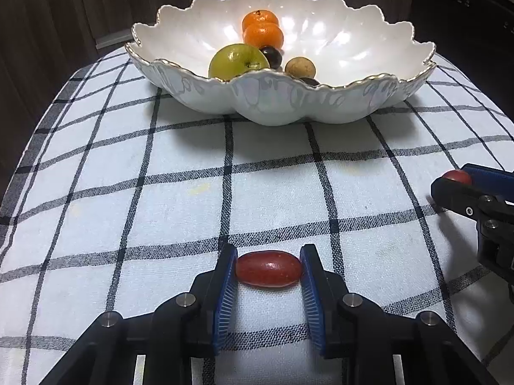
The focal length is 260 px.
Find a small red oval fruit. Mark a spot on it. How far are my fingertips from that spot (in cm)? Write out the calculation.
Where the fingertips would meet: at (267, 253), depth ≈ 13.1 cm
Small red oval fruit: at (263, 268), depth ≈ 11.1 cm
Ahead = object depth - fingertip depth = 11.1 - 13.1 = -2.0 cm
Right of the fingertips ≈ -0.2 cm
Down from the fingertips ≈ 0.2 cm
Straight-line distance = sqrt(ahead^2 + right^2 + down^2) = sqrt((-2.0)^2 + (-0.2)^2 + 0.2^2) = 2.0 cm
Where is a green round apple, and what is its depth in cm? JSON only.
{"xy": [232, 60], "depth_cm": 16.9}
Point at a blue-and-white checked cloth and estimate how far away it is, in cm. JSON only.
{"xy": [128, 186], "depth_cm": 15.6}
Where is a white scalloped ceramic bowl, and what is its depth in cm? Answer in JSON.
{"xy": [368, 62], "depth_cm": 24.5}
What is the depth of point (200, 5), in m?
0.26
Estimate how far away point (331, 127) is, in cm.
19.5
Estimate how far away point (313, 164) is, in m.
0.17
